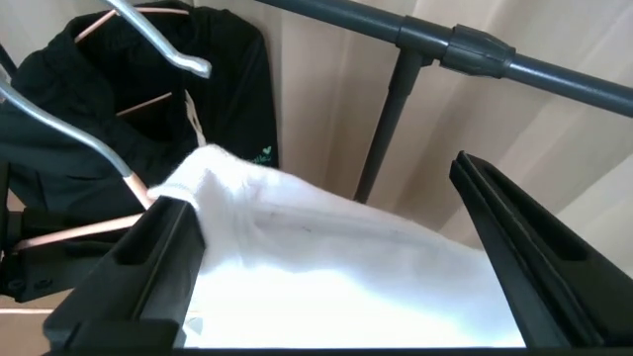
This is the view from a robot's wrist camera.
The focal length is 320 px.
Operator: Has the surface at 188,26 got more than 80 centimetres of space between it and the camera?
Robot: no
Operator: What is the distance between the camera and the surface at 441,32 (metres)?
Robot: The surface at 441,32 sits about 0.250 metres away.
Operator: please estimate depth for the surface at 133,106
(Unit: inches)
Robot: 18.5 inches.
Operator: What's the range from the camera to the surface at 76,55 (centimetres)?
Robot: It's 37.3 centimetres away.
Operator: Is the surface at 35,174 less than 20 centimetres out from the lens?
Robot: no
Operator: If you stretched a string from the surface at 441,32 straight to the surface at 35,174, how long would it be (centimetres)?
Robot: They're about 53.1 centimetres apart.
